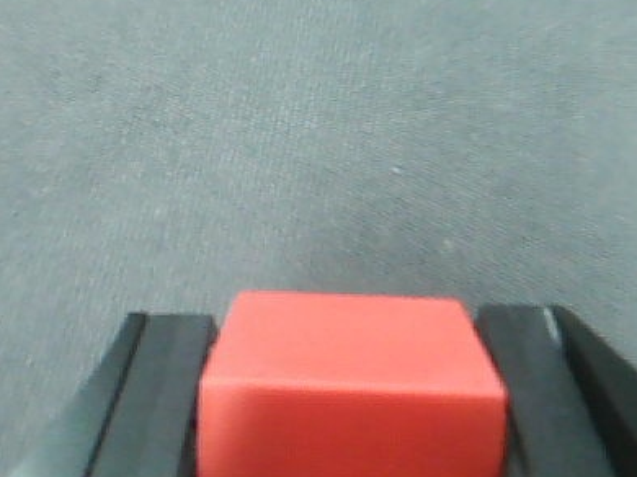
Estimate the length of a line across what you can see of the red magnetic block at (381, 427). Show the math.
True size ≈ 3.3 cm
Opposite edges: (198, 427), (505, 427)
Size in the image = 505 - 198 = 307 px
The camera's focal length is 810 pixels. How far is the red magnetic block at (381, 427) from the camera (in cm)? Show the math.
Distance = focal length * true size / size in the image = 810 * 3.3 / 307 = 8.7 cm
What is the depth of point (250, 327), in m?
0.101
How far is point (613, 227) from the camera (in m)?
0.274
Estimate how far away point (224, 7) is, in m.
0.320
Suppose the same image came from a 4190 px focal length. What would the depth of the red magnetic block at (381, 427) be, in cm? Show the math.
Distance = focal length * true size / size in the image = 4190 * 3.3 / 307 = 45.0 cm
